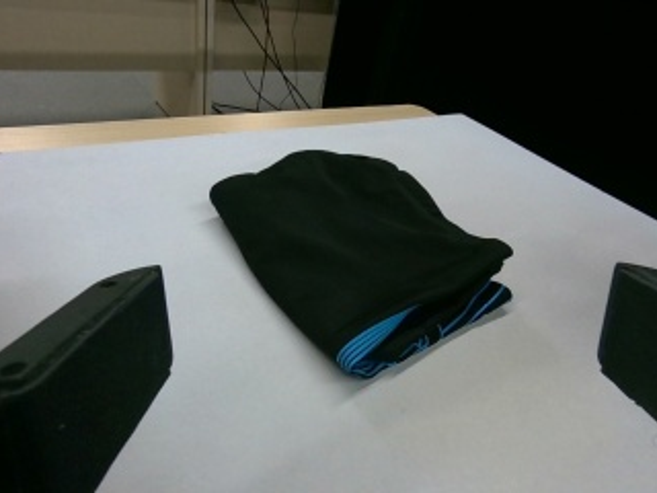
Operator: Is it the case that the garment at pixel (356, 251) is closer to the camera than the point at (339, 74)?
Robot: yes
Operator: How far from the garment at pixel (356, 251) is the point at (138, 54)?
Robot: approx. 59.9 inches
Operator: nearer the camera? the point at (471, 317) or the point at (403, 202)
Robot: the point at (471, 317)
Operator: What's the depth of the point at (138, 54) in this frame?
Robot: approx. 60.1 inches
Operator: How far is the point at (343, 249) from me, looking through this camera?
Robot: approx. 12.6 inches
